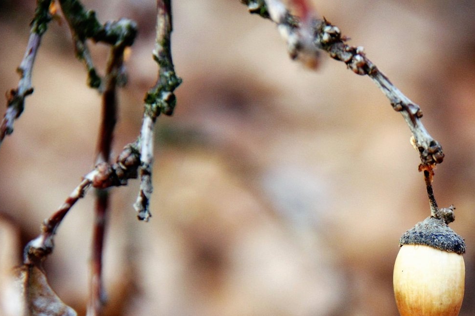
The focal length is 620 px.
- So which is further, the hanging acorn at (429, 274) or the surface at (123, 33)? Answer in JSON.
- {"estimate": "surface at (123, 33)"}
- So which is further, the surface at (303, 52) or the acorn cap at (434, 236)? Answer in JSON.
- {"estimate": "acorn cap at (434, 236)"}
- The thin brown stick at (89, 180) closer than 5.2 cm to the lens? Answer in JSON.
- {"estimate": false}
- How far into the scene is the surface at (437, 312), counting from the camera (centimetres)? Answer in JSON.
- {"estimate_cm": 12.9}
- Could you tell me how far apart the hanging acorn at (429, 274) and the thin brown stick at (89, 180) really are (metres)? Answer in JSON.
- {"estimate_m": 0.073}
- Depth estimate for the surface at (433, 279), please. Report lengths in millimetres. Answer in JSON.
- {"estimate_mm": 131}
